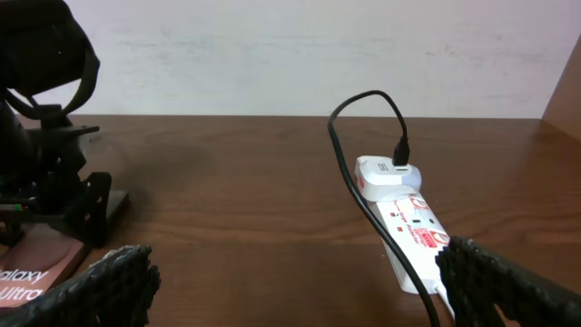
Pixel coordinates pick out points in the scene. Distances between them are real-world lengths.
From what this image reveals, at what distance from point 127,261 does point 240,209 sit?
0.905 ft

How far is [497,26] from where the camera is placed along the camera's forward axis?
517 mm

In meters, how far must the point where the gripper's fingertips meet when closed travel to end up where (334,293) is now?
0.196

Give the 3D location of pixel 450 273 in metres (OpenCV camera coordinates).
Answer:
(0.048, 0.033, 0.086)

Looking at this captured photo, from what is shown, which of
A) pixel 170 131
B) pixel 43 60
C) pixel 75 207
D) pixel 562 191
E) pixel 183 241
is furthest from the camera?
pixel 170 131

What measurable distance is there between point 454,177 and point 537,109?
343 millimetres

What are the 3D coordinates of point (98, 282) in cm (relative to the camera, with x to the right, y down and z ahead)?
(-5.0, 3.2, 7.7)

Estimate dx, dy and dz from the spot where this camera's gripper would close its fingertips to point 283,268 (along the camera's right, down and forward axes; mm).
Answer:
(-4, 70, 195)

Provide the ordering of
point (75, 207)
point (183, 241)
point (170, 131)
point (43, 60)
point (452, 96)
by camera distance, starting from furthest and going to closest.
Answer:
point (452, 96), point (170, 131), point (183, 241), point (75, 207), point (43, 60)

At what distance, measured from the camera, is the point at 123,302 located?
0.278 ft

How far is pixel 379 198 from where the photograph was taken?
341 mm

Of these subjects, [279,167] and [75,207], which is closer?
[75,207]

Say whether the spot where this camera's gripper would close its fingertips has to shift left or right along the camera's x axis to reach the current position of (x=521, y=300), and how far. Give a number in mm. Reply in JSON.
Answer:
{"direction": "right", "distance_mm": 50}

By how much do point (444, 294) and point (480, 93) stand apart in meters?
0.474

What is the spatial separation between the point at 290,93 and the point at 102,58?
13.99 inches

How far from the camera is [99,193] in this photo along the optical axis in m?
0.278

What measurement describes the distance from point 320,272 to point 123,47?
51.7 centimetres

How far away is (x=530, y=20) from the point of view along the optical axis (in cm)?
51.2

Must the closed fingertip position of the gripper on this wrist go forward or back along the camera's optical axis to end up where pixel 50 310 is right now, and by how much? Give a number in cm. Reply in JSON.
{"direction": "back", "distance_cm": 3.0}

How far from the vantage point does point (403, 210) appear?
329 mm

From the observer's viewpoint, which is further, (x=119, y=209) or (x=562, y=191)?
(x=562, y=191)

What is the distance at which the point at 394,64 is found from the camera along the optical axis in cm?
54.9

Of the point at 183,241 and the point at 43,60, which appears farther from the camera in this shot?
the point at 183,241

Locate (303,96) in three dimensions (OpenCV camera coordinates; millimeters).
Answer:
(31, -129, 581)

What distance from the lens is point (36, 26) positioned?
22.0 cm

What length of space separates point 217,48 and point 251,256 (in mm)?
390

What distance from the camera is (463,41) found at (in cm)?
52.9
